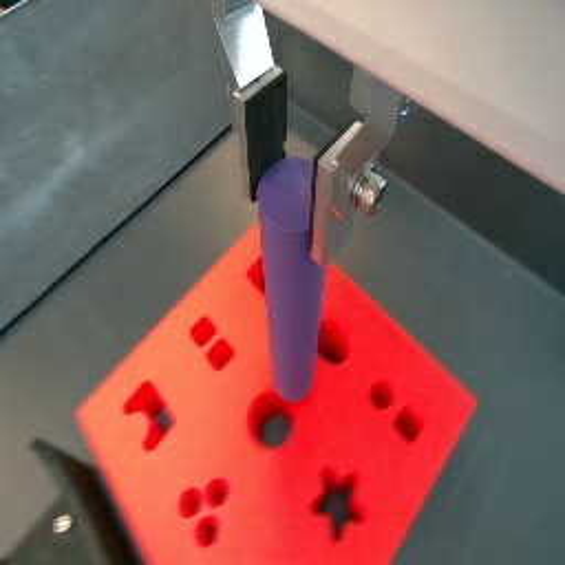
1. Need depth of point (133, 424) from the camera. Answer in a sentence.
The z-distance from the camera to point (133, 424) is 10.8 in.
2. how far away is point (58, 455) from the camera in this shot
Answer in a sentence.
Seen from the camera, point (58, 455) lies at a depth of 10.4 in.
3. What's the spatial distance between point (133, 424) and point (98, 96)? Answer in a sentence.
Point (133, 424) and point (98, 96) are 12.0 in apart.
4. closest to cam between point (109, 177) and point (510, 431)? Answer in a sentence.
The nearer to the camera, of point (109, 177) and point (510, 431), is point (510, 431).
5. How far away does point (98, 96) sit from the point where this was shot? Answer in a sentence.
The estimated depth of point (98, 96) from the camera is 16.2 in.
